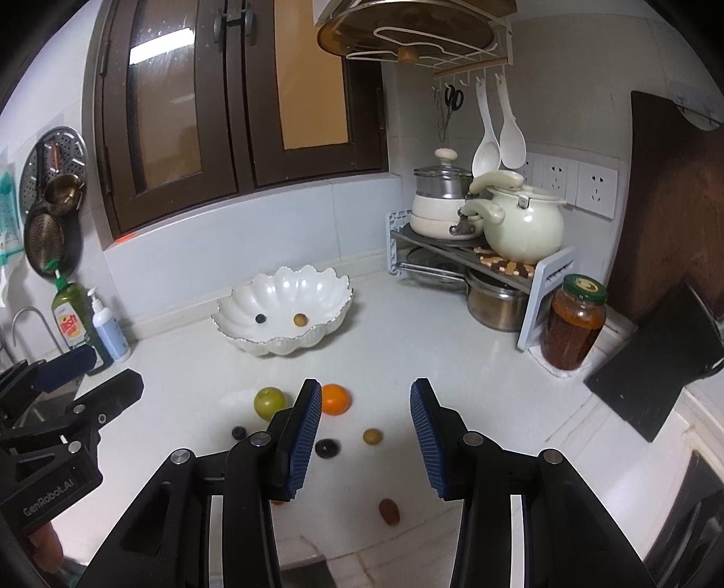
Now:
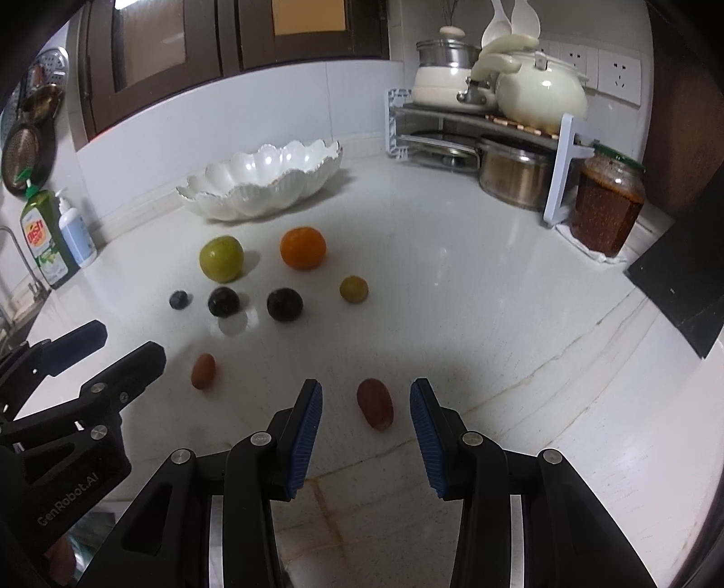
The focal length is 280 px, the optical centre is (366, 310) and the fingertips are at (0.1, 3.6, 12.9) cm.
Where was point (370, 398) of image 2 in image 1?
[386, 510]
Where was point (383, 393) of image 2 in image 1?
[394, 507]
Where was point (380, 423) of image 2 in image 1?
[393, 522]
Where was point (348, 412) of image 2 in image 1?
[373, 518]
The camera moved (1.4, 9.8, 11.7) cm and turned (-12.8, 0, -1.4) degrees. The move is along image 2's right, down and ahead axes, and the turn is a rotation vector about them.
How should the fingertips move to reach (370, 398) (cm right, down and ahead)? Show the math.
In image 1: (386, 510)
Lens distortion: too large to triangulate
Depth by eye ≈ 15.6 cm
Right of the camera ≈ 0.2 cm
Down from the camera ≈ 5.1 cm
Offset = (right, down, depth) − fingertips = (0.2, 5.1, 15.6) − (0.1, 3.6, 12.9) = (0.1, 1.5, 2.7) cm
Between the fingers? no
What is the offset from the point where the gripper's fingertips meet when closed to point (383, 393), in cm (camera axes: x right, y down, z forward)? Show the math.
In image 1: (394, 507)
Lens distortion: too large to triangulate
Depth by eye ≈ 15.7 cm
Right of the camera ≈ 1.0 cm
Down from the camera ≈ 4.8 cm
Offset = (right, down, depth) − fingertips = (1.0, 4.8, 15.7) − (0.1, 3.6, 12.9) = (0.9, 1.2, 2.8) cm
Between the fingers? no
